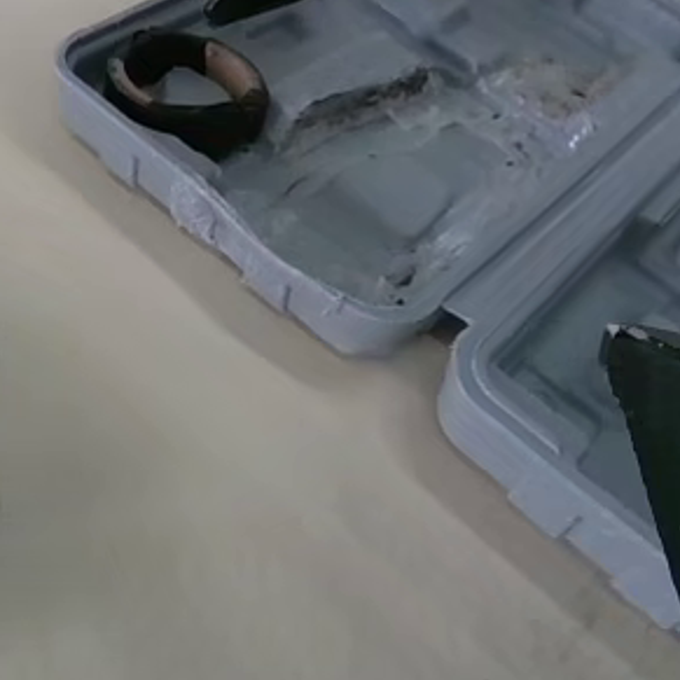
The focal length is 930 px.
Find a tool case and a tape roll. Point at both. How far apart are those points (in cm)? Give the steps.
Tool case: pixel (463, 132), depth: about 26.7 cm
Tape roll: pixel (190, 115), depth: about 23.7 cm
Gap in the image plane: about 7.8 cm
Depth gap = 26.7 - 23.7 = 3.0 cm
Total distance = sqrt(gap in the image plane^2 + depth gap^2) = sqrt(7.8^2 + 3.0^2) = 8.4 cm
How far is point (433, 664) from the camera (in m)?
0.17
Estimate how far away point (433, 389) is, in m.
0.21
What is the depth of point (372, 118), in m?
0.26
